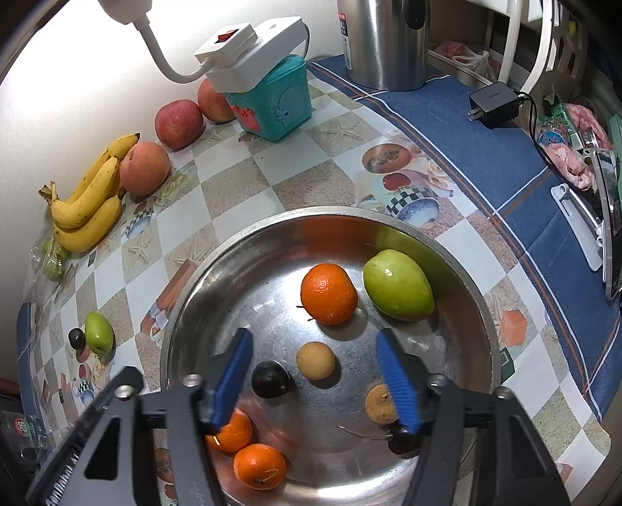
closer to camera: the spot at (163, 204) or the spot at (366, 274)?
The spot at (366, 274).
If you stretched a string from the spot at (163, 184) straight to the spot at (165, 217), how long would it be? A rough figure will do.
66 millimetres.
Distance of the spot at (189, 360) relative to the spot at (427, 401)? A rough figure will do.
167 millimetres.
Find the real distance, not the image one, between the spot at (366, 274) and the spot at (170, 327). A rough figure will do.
146 millimetres.
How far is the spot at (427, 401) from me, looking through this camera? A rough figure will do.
60 millimetres.
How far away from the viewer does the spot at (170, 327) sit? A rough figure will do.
154 millimetres.
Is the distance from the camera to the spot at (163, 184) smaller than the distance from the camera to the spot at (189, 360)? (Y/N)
N.
